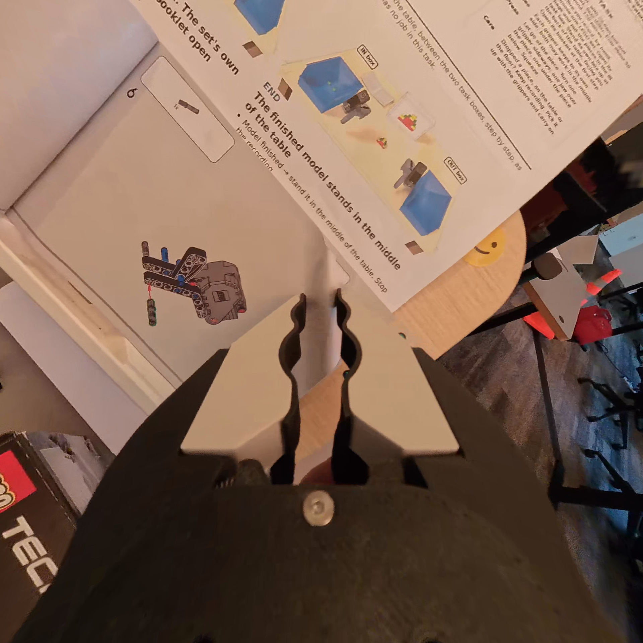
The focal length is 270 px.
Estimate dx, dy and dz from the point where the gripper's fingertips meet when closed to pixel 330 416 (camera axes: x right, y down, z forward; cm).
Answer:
(0.5, 7.1, 0.8)

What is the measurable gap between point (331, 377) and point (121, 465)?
0.109 metres

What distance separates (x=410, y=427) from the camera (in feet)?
0.223

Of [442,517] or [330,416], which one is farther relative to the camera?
[330,416]

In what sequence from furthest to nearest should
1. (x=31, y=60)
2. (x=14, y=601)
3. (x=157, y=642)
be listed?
1. (x=31, y=60)
2. (x=14, y=601)
3. (x=157, y=642)

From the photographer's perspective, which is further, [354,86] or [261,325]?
[354,86]

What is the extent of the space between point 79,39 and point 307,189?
0.407 ft

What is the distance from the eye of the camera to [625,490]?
2.001 m

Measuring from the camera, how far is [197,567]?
4.2 cm

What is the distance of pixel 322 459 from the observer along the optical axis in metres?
0.244

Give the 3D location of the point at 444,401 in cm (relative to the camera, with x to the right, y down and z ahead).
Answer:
(3.4, 2.2, 7.5)

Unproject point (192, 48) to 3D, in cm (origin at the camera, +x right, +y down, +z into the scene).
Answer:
(-6.5, -13.8, 13.6)

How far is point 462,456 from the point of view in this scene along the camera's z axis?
0.204ft

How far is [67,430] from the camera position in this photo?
25.6cm

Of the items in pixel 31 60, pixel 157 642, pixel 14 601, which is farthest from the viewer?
pixel 31 60

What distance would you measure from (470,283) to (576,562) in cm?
257.7

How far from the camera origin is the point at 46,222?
14.6 cm

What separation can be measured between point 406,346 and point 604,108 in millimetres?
184

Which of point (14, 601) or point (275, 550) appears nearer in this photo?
point (275, 550)

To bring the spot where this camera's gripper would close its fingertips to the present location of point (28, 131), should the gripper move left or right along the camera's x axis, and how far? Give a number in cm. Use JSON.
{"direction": "left", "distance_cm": 14.9}

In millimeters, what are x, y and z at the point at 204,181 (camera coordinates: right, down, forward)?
(-62, -74, 143)

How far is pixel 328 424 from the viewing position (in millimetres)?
161

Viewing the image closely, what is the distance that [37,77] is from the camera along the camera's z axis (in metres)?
0.129

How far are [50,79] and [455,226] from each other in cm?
21.4

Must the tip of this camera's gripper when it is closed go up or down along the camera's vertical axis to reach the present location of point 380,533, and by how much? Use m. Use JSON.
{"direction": "down", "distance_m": 0.051}

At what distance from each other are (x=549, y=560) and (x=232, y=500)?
56 mm

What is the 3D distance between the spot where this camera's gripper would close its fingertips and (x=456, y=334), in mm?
80
